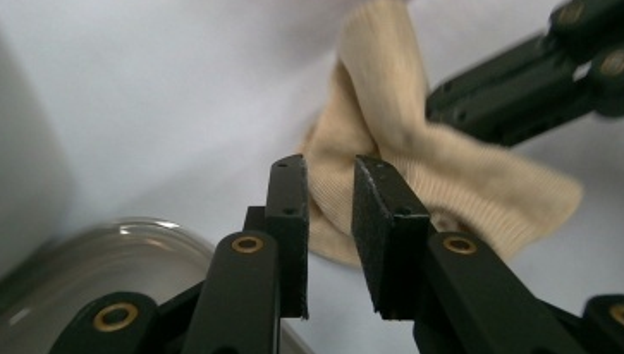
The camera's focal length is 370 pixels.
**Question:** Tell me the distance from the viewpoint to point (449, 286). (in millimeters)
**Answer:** 59

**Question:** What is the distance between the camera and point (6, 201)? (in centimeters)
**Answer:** 8.5

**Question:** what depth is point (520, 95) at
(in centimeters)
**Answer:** 10.6

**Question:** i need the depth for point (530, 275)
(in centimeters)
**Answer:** 15.5

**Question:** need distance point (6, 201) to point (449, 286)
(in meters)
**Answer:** 0.099

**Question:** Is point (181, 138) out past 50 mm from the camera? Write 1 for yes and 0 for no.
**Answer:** 1

